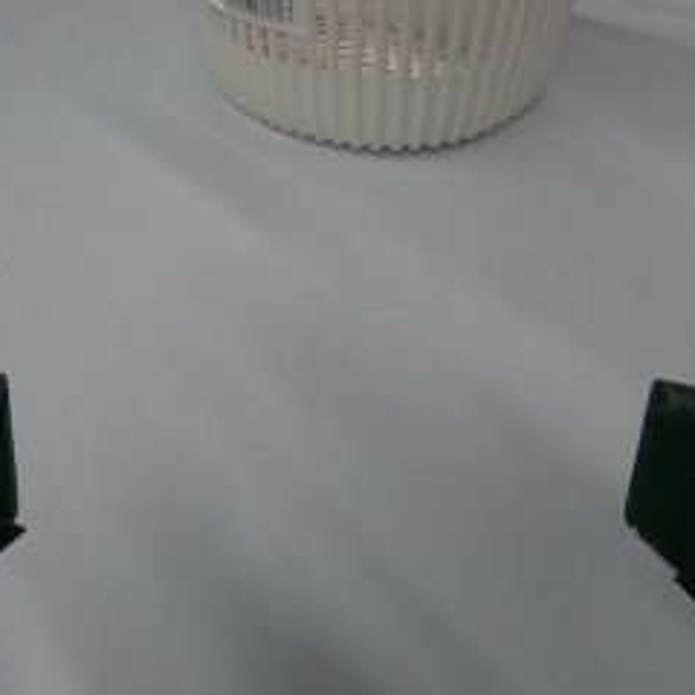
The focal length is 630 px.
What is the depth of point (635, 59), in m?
0.259
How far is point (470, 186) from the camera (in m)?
0.219
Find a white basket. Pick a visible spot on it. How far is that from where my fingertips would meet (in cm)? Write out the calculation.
Where the fingertips would meet: pixel (306, 383), depth ≈ 11.2 cm
White basket: pixel (363, 73), depth ≈ 21.3 cm
Ahead = object depth - fingertip depth = 21.3 - 11.2 = 10.1 cm
Right of the fingertips ≈ 2.7 cm
Down from the fingertips ≈ -9.9 cm
Total distance = sqrt(ahead^2 + right^2 + down^2) = sqrt(10.1^2 + 2.7^2 + (-9.9)^2) = 14.4 cm
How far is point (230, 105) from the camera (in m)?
0.269
